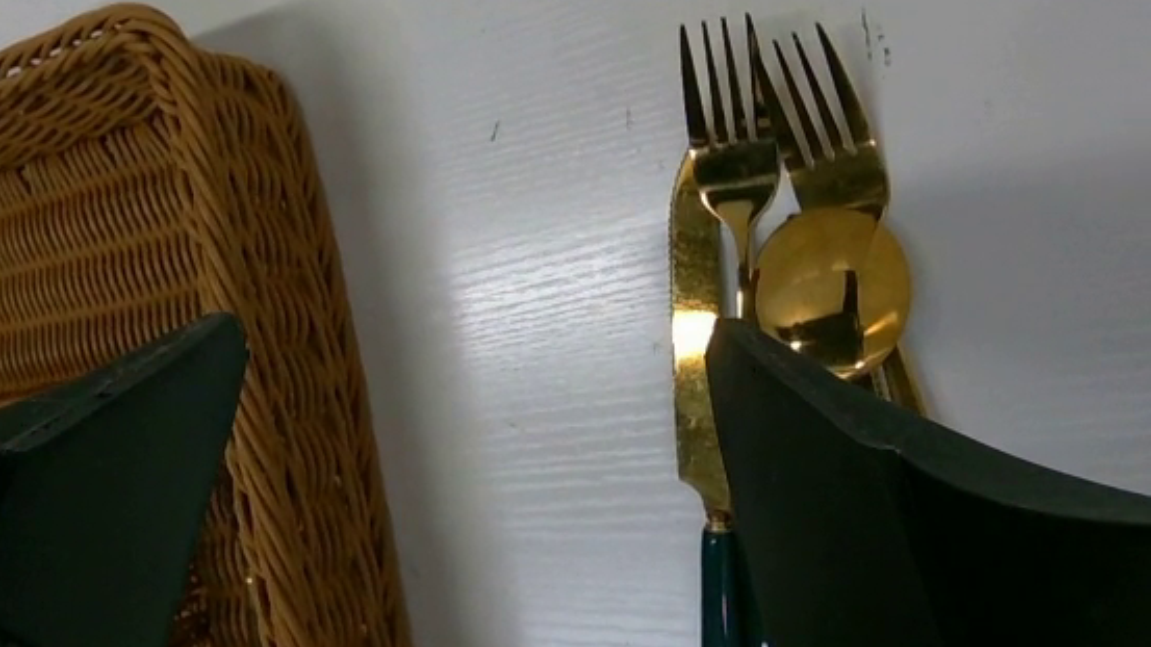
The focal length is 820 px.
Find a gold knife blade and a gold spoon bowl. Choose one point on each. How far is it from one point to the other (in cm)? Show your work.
Gold knife blade: pixel (696, 234), depth ≈ 23.9 cm
Gold spoon bowl: pixel (833, 275), depth ≈ 21.9 cm
Offset across the image ≈ 3.4 cm
Depth offset = 23.9 − 21.9 = 2.0 cm
Straight-line distance = √(offset across the image² + depth offset²) = √(3.4² + 2.0²) = 3.9 cm
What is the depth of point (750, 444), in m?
0.123
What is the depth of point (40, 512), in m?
0.085
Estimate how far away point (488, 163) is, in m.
0.273
